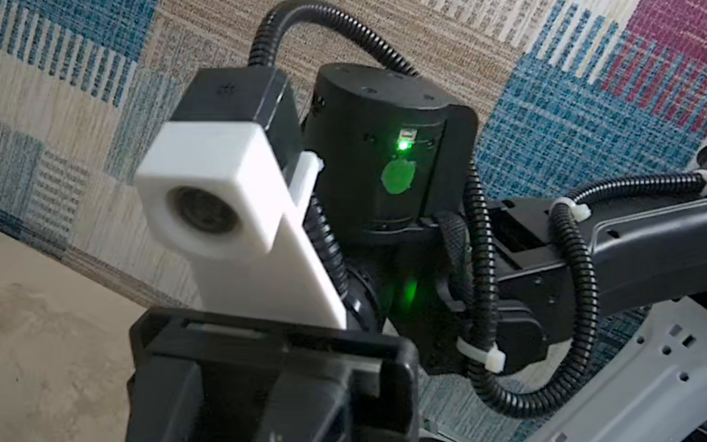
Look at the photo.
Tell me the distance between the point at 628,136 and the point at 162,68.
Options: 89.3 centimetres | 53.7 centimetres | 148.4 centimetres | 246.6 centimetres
53.7 centimetres
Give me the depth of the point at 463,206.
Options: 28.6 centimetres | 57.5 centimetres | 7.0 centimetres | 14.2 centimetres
28.6 centimetres
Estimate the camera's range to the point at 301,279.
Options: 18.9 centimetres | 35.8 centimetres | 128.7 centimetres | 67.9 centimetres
18.9 centimetres
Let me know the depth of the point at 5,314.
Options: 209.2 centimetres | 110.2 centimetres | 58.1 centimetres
58.1 centimetres
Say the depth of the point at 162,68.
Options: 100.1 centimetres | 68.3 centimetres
68.3 centimetres
